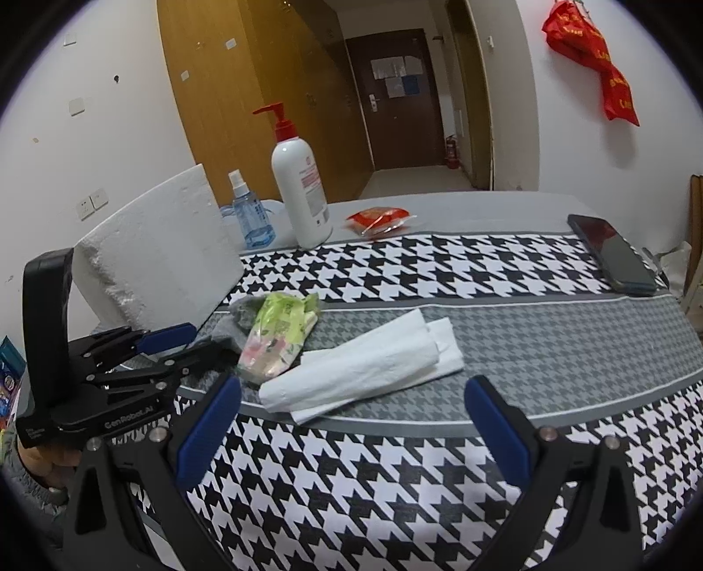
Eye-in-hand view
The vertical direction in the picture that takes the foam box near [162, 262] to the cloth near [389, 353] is down.
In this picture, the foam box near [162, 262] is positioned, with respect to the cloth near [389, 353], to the left.
